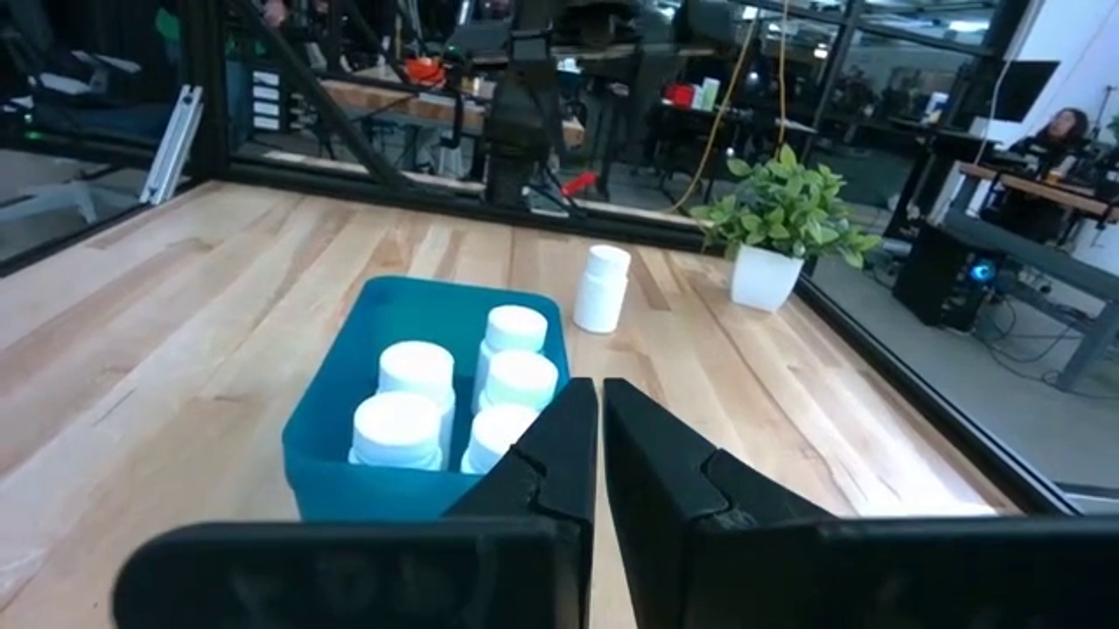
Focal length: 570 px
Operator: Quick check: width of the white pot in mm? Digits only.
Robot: 62
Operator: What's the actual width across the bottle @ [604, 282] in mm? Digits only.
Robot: 39
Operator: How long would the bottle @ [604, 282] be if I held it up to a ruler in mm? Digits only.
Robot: 76
